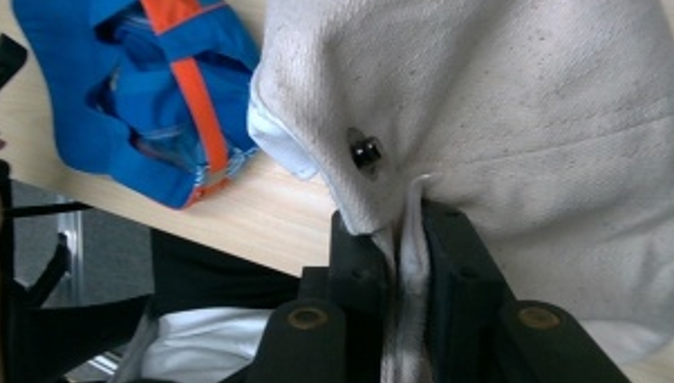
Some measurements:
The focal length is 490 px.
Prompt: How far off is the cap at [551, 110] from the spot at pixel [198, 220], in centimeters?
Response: around 33.9cm

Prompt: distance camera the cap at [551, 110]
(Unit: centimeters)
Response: around 12.6cm

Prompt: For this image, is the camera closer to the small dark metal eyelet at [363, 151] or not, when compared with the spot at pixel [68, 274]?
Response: yes

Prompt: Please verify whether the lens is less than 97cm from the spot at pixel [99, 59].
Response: yes

